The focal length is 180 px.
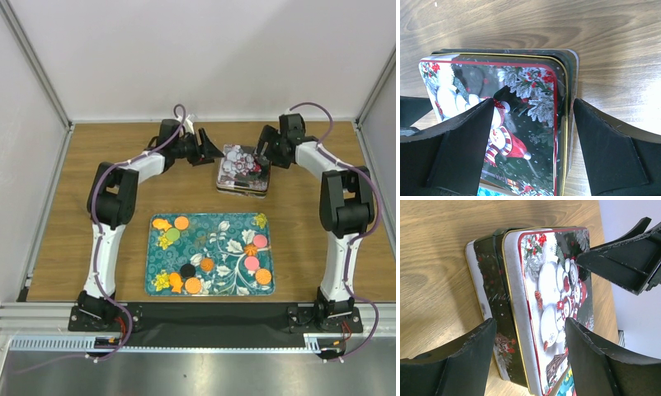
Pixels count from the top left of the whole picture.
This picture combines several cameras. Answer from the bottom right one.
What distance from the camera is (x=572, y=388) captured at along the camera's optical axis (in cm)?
36.7

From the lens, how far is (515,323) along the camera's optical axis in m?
0.166

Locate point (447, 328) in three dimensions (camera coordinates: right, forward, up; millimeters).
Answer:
(-76, 166, -28)

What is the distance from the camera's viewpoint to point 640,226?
257 millimetres

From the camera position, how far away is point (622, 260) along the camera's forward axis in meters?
0.209

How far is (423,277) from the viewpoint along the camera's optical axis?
15.1 centimetres

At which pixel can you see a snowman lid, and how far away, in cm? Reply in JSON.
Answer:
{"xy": [549, 280], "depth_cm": 17.8}

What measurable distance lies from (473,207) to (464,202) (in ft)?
0.035

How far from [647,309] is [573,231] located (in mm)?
630

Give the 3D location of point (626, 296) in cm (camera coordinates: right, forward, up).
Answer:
(37.1, 70.0, 0.7)

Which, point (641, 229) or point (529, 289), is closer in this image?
point (529, 289)

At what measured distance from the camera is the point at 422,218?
0.499 feet

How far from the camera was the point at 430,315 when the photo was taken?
0.508ft

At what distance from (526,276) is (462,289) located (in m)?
0.071

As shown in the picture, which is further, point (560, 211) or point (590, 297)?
point (560, 211)

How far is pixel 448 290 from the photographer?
16.8 cm

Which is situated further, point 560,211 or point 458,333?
point 560,211

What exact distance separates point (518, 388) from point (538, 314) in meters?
0.133
